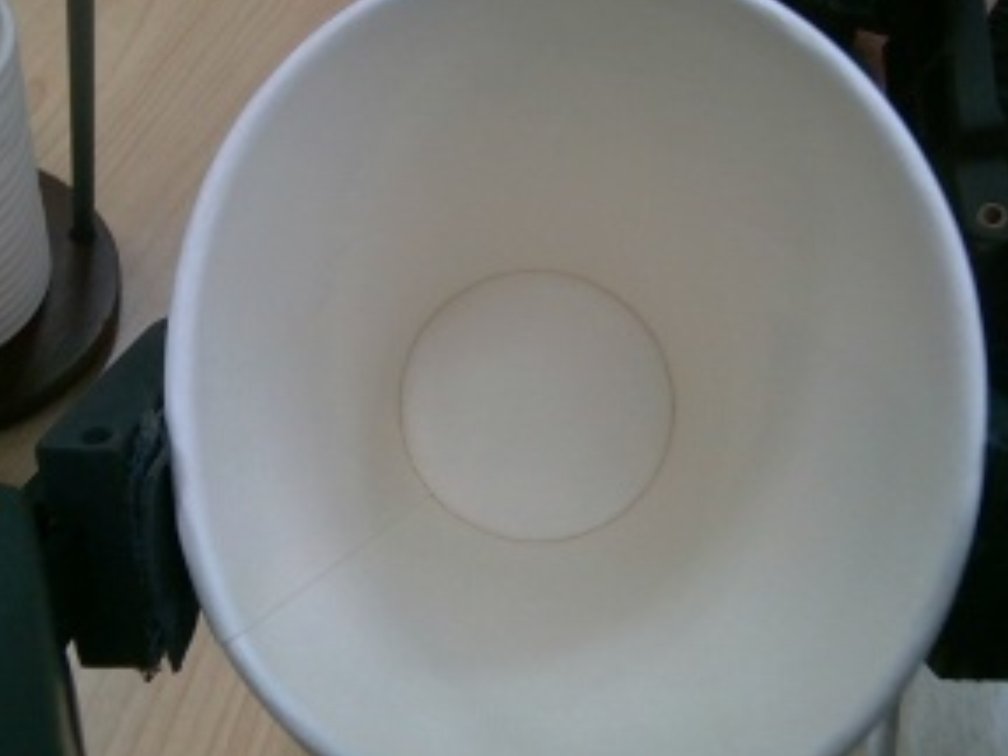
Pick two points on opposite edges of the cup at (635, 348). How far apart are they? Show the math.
Real size ≈ 7.2 cm
Endpoints: (169, 352), (977, 346)
Size in pixels = √((977 − 169)² + (352 − 346)²) = 808 px
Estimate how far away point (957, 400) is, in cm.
6.7
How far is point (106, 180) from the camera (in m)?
0.282
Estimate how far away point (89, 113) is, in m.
0.213
